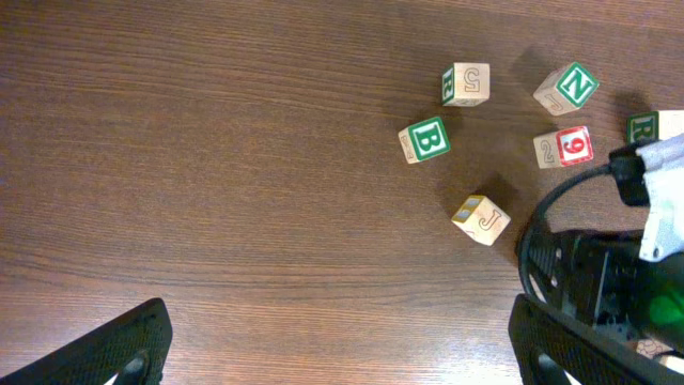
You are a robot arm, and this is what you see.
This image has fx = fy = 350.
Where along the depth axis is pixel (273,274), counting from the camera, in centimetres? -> 30.8 centimetres
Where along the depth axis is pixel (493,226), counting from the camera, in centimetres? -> 29.0 centimetres
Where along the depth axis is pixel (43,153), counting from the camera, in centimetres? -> 29.2 centimetres
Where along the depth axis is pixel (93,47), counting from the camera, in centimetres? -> 29.4 centimetres
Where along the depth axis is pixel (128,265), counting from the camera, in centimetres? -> 29.9 centimetres
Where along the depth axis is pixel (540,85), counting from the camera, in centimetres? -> 32.4 centimetres
